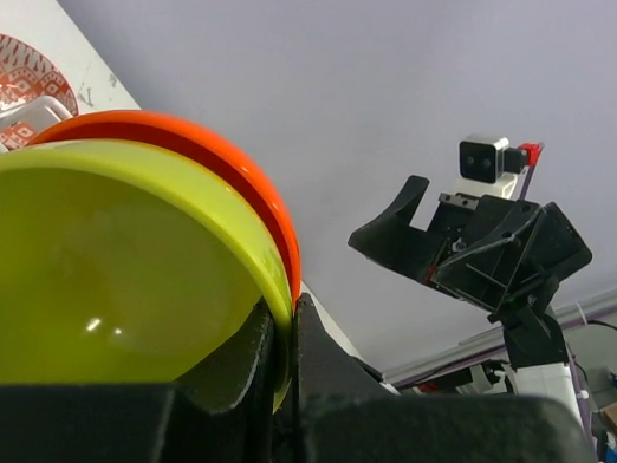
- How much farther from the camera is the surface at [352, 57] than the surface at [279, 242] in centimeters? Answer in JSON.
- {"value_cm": 52.7}
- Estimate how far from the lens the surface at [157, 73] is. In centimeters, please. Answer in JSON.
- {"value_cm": 72.5}
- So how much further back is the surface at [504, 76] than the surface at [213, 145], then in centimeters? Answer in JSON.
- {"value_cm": 51.6}
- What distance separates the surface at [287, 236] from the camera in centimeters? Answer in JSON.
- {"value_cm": 15.7}
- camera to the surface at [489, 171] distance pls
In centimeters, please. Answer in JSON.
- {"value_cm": 44.9}
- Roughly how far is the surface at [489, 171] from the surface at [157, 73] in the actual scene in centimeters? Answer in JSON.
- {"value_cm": 53.1}
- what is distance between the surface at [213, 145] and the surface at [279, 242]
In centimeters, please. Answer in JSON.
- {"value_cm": 3.8}
